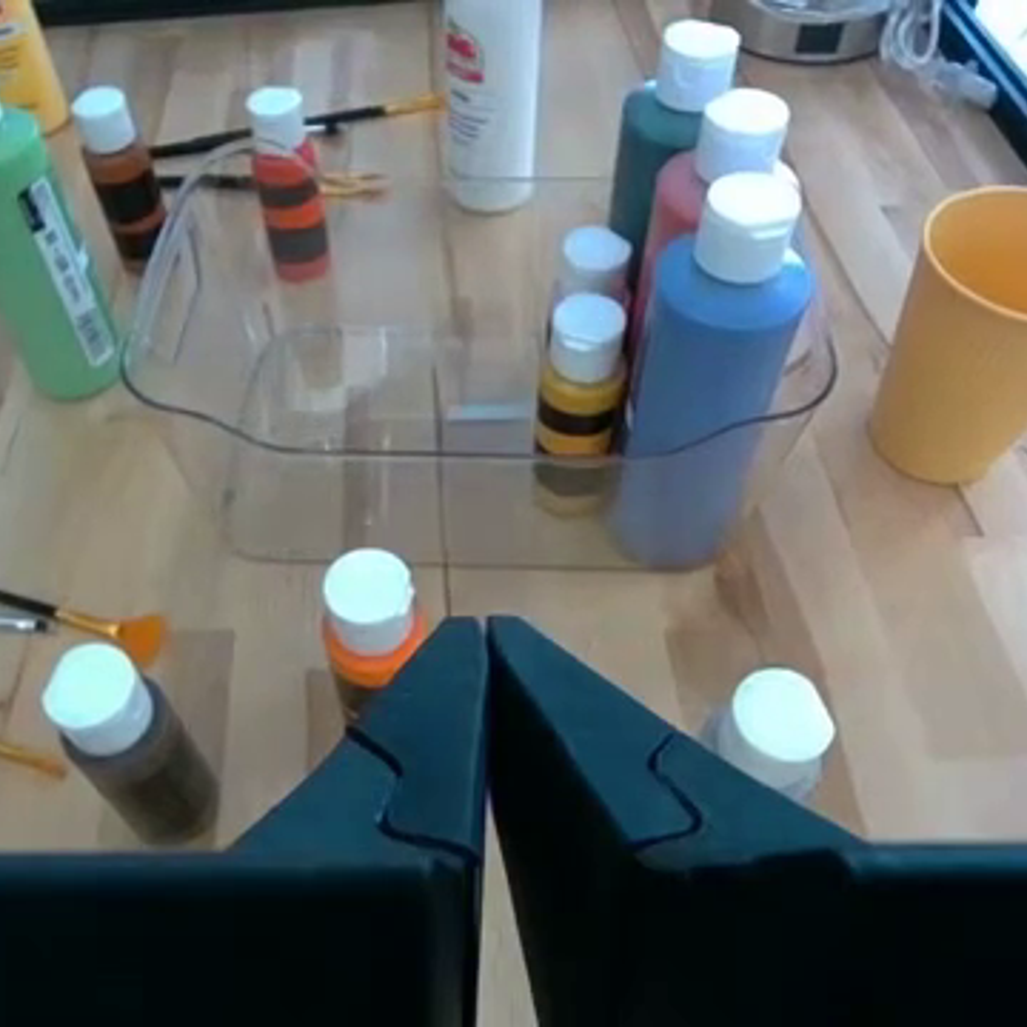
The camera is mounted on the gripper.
camera-to-white bottle @ x=477, y=52 distance (cm): 47
breadth of the smooth white cap @ x=95, y=697 (cm): 3
the smooth white cap @ x=95, y=697 depth value (cm): 26
